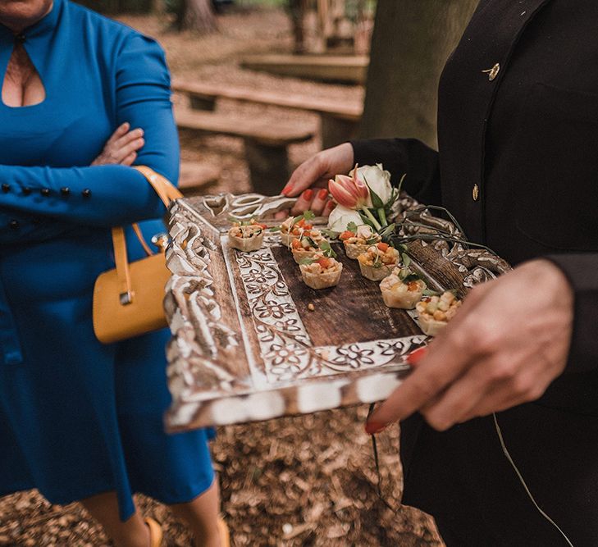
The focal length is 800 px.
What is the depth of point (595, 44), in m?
0.97
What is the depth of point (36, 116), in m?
1.40
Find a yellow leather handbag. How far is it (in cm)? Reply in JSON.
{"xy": [134, 282], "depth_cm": 136.3}
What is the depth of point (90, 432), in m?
1.52
